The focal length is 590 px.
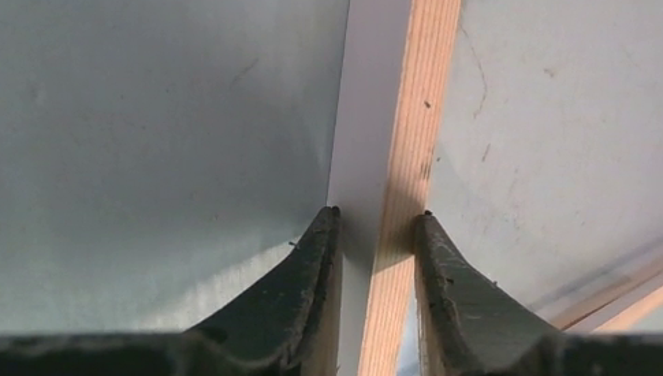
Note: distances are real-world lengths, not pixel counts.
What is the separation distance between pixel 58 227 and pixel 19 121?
0.022 metres

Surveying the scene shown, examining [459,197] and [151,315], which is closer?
[151,315]

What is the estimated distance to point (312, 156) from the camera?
14.4 cm

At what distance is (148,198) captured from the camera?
0.402ft

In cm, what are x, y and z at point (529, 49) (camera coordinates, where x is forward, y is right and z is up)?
(18.0, 6.3, 4.4)

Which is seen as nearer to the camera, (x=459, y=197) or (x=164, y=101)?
(x=164, y=101)

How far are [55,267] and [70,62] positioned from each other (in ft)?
0.129

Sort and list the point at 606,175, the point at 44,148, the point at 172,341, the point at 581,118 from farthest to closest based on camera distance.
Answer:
1. the point at 606,175
2. the point at 581,118
3. the point at 44,148
4. the point at 172,341

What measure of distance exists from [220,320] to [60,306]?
0.055 m

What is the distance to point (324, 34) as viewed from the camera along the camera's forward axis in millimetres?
132

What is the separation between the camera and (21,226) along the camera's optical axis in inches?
4.33

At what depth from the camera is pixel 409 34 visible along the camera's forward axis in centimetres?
12.2

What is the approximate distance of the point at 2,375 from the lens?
35 millimetres

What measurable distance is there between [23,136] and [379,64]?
7.0cm

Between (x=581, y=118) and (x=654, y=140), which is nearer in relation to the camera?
(x=581, y=118)

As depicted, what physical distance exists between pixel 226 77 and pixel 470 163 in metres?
0.091

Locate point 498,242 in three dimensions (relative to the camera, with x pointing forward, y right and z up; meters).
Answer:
(0.212, 0.062, -0.020)

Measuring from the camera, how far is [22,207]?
10.9cm

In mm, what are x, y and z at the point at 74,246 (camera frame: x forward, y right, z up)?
(117, -48, -11)

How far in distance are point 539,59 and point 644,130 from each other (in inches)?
4.12

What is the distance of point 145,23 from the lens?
0.108 m

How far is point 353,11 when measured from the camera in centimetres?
13.2

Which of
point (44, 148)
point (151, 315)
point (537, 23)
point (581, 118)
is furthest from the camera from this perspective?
point (581, 118)
